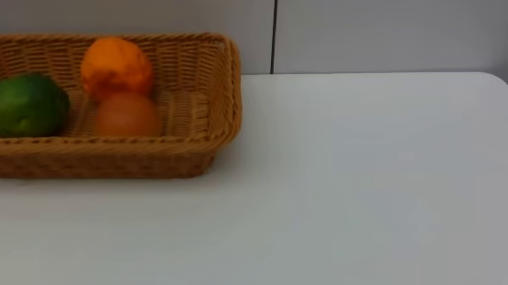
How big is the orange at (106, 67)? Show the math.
True span ~ 7.3 cm
Opposite edges: (80, 71), (150, 63)
Span in the image = sqrt((150 - 80)**2 + (71 - 63)**2) = 70 px
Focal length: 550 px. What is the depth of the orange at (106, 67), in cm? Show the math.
Distance = focal length * true span / span in the image = 550 * 7.3 / 70 = 57.4 cm
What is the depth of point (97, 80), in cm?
57.0
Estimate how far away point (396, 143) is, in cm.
58.3
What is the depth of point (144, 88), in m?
0.583
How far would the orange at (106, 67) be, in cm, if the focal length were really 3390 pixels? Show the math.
Distance = focal length * true span / span in the image = 3390 * 7.3 / 70 = 353.5 cm
